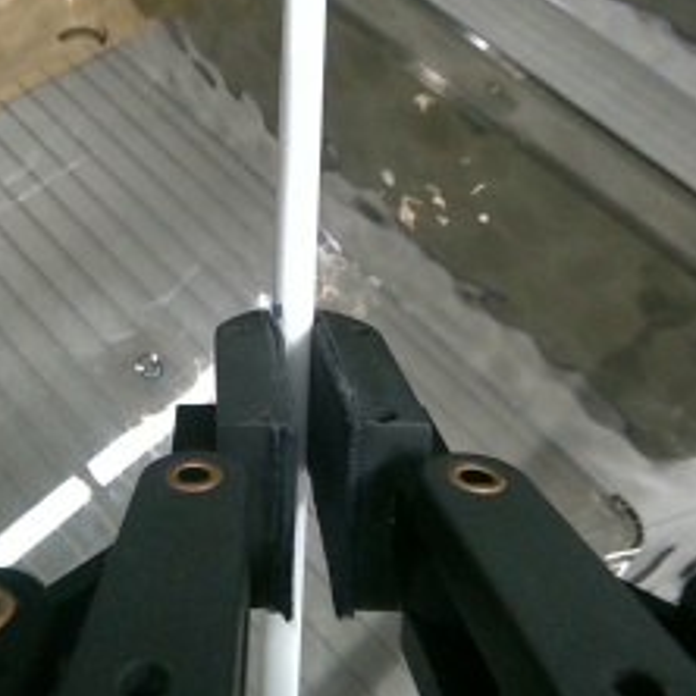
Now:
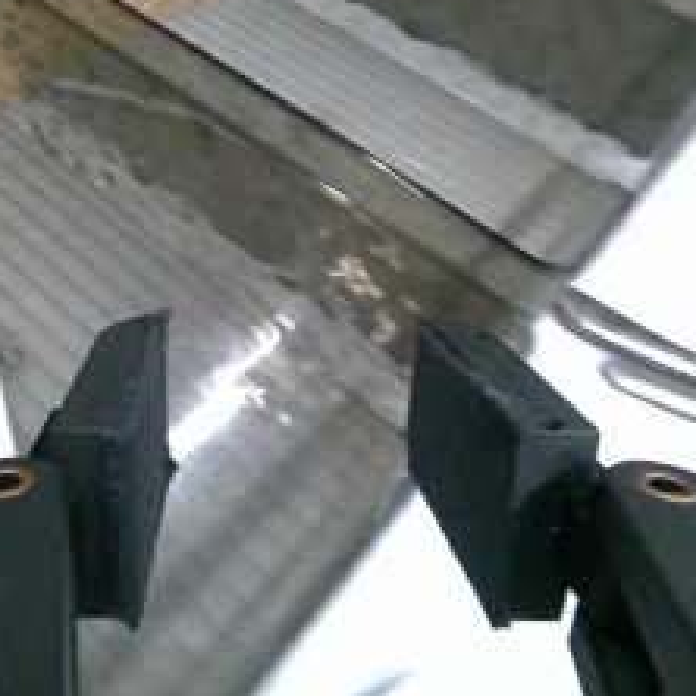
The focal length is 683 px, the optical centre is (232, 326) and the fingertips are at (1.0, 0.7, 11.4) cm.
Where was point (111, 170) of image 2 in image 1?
[259, 137]
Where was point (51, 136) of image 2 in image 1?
[188, 86]
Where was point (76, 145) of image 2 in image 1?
[221, 102]
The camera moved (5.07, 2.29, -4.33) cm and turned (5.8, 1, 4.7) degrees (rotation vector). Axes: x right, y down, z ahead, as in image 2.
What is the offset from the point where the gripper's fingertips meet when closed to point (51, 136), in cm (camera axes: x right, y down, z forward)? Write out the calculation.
In image 1: (188, 86)
Lens distortion: small
Without the rotation = (188, 86) rotated by (-5.8, -1, -4.7) degrees = (161, 166)
Shift in x = 161 - 51 = 110 px
Pixels from centre = 161 - 232 = -71 px
Depth = (focal length * move right - pixels from centre * move ahead) / shift = (683 * 5.07 - (-71) * (-4.33)) / 110 = (3462.81 - 307.43) / 110 = 3155.38 / 110 = 28.7 cm
Right of the camera = (x - centre x) * depth / focal length = (51 - 232) * 28.7 / 683 = -7.6 cm
Down from the camera = (y - centre y) * depth / focal length = (136 - 326) * 28.7 / 683 = -8.0 cm
From the fingertips = (right, down, depth) - fingertips = (-7.6, -8.0, 28.7) - (1.0, 0.7, 11.4) = (-8.6, -8.7, 17.3) cm
Between the fingers? no
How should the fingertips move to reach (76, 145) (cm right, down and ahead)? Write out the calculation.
In image 1: (221, 102)
Lens distortion: small
Without the rotation = (221, 102) rotated by (-5.8, -1, -4.7) degrees = (194, 178)
Shift in x = 194 - 76 = 118 px
Pixels from centre = 194 - 232 = -38 px
Depth = (focal length * move right - pixels from centre * move ahead) / shift = (683 * 5.07 - (-38) * (-4.33)) / 118 = (3462.81 - 164.54) / 118 = 3298.27 / 118 = 28.0 cm
Right of the camera = (x - centre x) * depth / focal length = (76 - 232) * 28.0 / 683 = -6.4 cm
Down from the camera = (y - centre y) * depth / focal length = (145 - 326) * 28.0 / 683 = -7.4 cm
From the fingertips = (right, down, depth) - fingertips = (-6.4, -7.4, 28.0) - (1.0, 0.7, 11.4) = (-7.4, -8.1, 16.6) cm
Between the fingers? no
